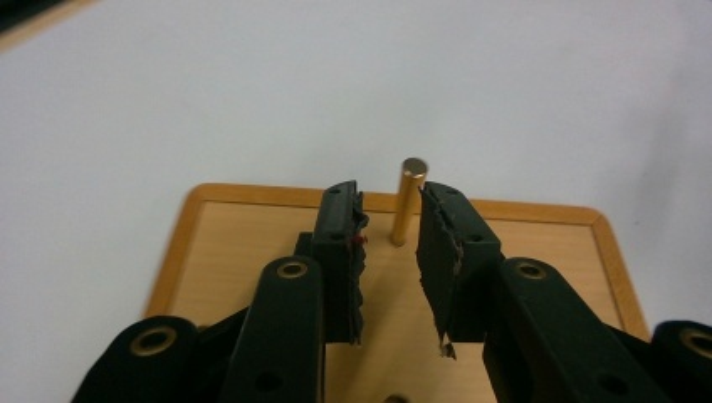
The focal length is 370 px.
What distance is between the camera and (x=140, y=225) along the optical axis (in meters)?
0.163

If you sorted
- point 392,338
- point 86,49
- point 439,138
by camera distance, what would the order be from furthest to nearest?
point 86,49, point 439,138, point 392,338

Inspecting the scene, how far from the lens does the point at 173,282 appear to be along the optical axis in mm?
148

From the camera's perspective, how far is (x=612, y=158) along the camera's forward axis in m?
0.190

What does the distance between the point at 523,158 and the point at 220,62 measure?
0.184m

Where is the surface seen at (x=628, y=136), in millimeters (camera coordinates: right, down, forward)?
(150, -36, 198)

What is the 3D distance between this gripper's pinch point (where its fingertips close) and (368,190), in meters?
0.064

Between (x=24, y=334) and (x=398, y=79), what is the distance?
0.212m

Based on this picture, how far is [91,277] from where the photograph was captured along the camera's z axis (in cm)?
15.0

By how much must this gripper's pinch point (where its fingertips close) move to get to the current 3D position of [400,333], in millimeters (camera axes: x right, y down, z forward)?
(7, 43, 27)

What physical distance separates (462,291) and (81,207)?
0.177 meters

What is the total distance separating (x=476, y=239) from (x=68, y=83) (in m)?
0.248

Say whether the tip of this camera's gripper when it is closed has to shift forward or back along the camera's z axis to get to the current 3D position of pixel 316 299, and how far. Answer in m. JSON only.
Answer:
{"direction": "back", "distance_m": 0.055}

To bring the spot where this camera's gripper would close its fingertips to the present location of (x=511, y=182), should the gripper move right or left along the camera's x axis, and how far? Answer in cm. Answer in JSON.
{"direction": "right", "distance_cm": 6.7}

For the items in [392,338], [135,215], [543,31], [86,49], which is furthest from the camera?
[543,31]

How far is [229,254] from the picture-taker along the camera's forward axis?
156 mm

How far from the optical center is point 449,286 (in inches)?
2.99

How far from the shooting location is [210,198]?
16.9cm

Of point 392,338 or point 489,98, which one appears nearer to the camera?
point 392,338

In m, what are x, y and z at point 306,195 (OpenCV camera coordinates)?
(-0.023, -0.003, 0.171)

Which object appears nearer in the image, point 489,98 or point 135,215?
point 135,215

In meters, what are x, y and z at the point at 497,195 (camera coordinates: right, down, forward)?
(0.068, -0.003, 0.176)

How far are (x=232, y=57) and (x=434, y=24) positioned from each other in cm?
13.6

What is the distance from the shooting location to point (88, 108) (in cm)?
20.0

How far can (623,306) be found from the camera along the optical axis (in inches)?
5.75

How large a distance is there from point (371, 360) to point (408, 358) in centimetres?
1.4

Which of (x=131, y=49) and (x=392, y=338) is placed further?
(x=131, y=49)
